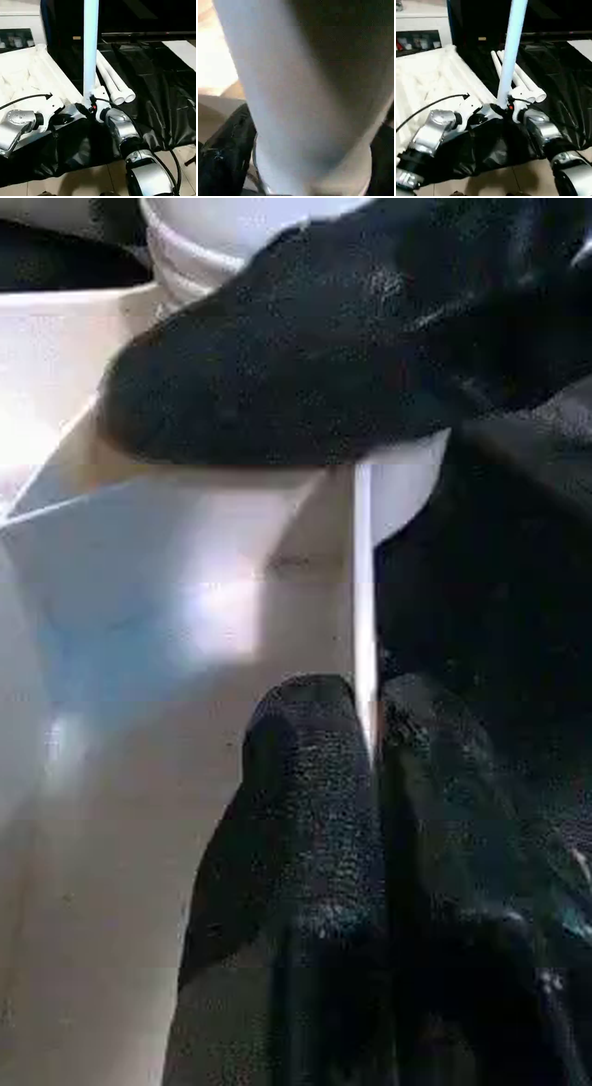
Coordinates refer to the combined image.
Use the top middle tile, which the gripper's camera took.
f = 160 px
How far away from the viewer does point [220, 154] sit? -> 64 millimetres
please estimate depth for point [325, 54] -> 41 millimetres
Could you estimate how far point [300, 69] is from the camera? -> 44 millimetres
